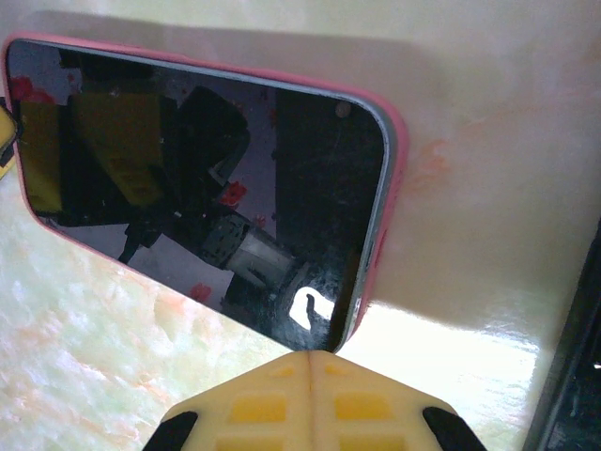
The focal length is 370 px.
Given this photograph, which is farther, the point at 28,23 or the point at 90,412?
the point at 90,412

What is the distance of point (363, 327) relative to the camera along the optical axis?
0.113 meters

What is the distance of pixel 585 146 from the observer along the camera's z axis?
78 millimetres

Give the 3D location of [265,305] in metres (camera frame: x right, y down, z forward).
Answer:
(-0.012, 0.026, 0.119)

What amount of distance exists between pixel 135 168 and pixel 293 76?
0.212 feet

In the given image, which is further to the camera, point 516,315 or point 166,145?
point 166,145

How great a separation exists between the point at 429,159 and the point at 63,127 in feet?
0.425

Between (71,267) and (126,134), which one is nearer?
(126,134)

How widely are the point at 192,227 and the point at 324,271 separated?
1.89 inches

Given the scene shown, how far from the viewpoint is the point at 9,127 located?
0.121 metres

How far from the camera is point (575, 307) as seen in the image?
83 millimetres

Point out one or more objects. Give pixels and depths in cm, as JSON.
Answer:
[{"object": "dark strip", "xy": [575, 377], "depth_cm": 8.4}]

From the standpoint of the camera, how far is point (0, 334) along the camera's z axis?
0.225 metres

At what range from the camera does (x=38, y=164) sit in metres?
0.147

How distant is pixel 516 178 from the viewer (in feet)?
0.278

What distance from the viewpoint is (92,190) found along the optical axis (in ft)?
0.454

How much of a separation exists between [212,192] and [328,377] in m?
0.067

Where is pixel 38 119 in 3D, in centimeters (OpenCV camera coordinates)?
(-10.2, -4.1, 13.9)
